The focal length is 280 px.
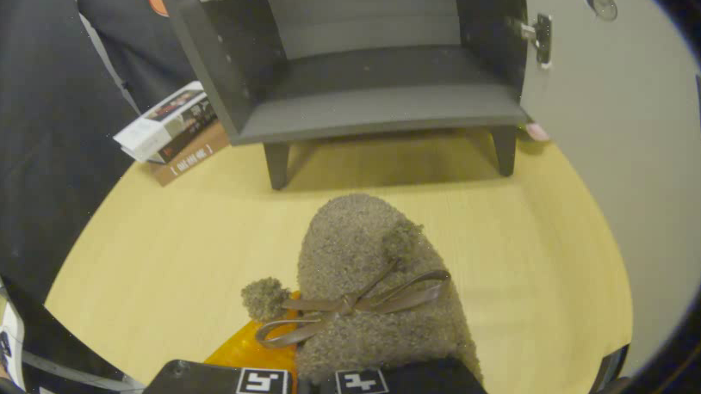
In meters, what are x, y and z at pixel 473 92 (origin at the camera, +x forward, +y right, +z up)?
(0.320, 0.170, 0.155)

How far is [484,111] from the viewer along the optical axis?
28.9 centimetres

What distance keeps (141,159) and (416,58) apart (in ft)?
1.754

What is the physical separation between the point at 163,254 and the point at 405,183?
0.395 meters

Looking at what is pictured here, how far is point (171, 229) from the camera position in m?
0.389

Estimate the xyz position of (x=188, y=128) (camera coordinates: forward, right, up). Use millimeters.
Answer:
(463, -316, 154)

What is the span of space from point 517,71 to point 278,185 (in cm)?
40.4

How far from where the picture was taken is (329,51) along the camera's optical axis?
1.516 feet

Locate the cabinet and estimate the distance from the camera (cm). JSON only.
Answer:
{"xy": [370, 104], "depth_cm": 32.6}

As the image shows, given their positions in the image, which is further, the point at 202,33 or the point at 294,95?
the point at 294,95

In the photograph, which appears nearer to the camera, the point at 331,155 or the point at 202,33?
the point at 202,33

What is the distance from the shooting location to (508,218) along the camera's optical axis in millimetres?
330

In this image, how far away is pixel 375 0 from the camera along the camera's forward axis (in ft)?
1.217

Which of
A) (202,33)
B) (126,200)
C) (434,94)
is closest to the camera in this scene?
(202,33)

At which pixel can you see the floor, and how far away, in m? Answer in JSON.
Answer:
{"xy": [162, 251], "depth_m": 0.354}

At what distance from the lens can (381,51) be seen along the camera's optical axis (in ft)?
1.459

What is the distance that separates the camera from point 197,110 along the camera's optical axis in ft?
1.525

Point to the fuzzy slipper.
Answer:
[374,284]

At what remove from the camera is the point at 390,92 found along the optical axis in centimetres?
34.1

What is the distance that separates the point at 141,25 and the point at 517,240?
1064mm
